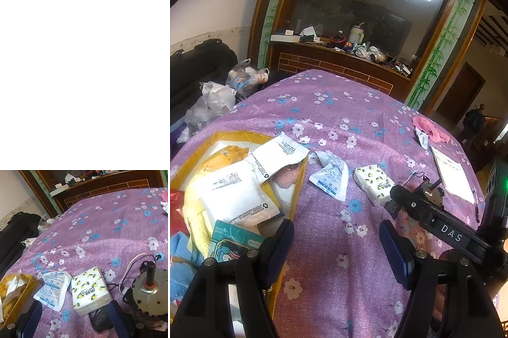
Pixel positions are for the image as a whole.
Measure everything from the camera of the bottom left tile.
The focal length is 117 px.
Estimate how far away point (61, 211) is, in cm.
143.0
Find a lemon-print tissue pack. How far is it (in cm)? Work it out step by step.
Pixel: (89, 291)
Edge pixels: (72, 298), (106, 283)
Span in the image = √((106 − 72)² + (298 − 283)²) = 37 px
Actual span ≈ 5.4 cm
Depth = focal length × actual span ÷ span in the image = 117 × 5.4 ÷ 37 = 17.1 cm
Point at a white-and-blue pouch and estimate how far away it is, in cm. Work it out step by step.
Pixel: (53, 291)
Edge pixels: (46, 306), (60, 270)
Span in the image = √((60 − 46)² + (306 − 270)²) = 39 px
Actual span ≈ 7.7 cm
Depth = focal length × actual span ÷ span in the image = 117 × 7.7 ÷ 39 = 23.1 cm
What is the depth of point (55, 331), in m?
0.175
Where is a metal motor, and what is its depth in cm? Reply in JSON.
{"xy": [156, 293], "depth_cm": 9.5}
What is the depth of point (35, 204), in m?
1.585
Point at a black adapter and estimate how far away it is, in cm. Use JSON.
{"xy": [100, 321], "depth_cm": 14.3}
